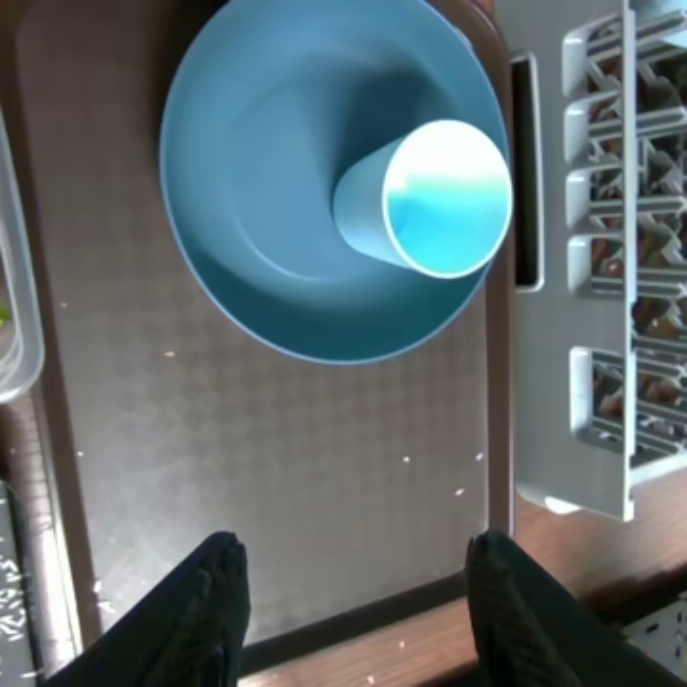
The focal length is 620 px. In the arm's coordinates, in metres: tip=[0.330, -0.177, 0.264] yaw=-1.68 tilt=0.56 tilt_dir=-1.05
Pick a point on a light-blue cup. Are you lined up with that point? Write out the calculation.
Light-blue cup: at (426, 191)
Where the gripper would land: (123, 345)
Offset right in the image ≈ 0.158 m
Offset up in the image ≈ 0.084 m
Image right, in the arm's axes = (cos(yaw), sin(yaw)) = (cos(-1.68), sin(-1.68)) = (-0.109, -0.994)
Image up, in the arm's axes = (-sin(yaw), cos(yaw)) = (0.994, -0.109)
Move = offset right · image right + offset up · image up = 0.158 · (-0.109, -0.994) + 0.084 · (0.994, -0.109) = (0.066, -0.166) m
Goal = tip + move = (0.330, -0.177) + (0.066, -0.166) = (0.396, -0.343) m
Distance to move = √(0.066² + (-0.166)²) = 0.179 m
Lined up (within 0.02 m)? 0.179 ≥ 0.02, so no
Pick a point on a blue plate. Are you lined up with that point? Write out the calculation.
Blue plate: at (315, 77)
Where the gripper would land: (123, 345)
Offset right in the image ≈ 0.109 m
Offset up in the image ≈ 0.150 m
Image right, in the arm's axes = (cos(yaw), sin(yaw)) = (cos(-1.68), sin(-1.68)) = (-0.109, -0.994)
Image up, in the arm's axes = (-sin(yaw), cos(yaw)) = (0.994, -0.109)
Move = offset right · image right + offset up · image up = 0.109 · (-0.109, -0.994) + 0.150 · (0.994, -0.109) = (0.137, -0.125) m
Goal = tip + move = (0.330, -0.177) + (0.137, -0.125) = (0.467, -0.302) m
Distance to move = √(0.137² + (-0.125)²) = 0.185 m
Lined up (within 0.02 m)? 0.185 ≥ 0.02, so no
